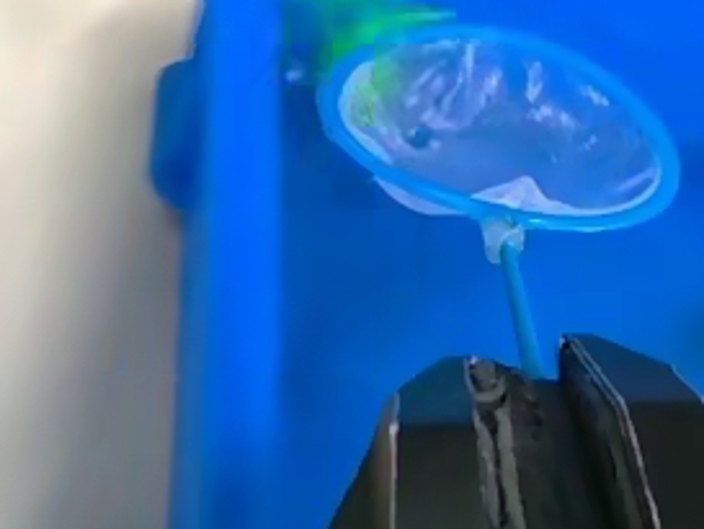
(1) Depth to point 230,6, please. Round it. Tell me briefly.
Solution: Relative to the camera, point 230,6 sits at a depth of 20 cm.
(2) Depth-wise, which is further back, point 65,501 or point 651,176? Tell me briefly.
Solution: Of point 65,501 and point 651,176, the one farther from the camera is point 651,176.
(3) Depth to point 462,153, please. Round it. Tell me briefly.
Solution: The distance between the lens and point 462,153 is 20 cm.
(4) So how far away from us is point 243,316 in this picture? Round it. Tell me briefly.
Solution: From the lens, point 243,316 is about 16 cm away.
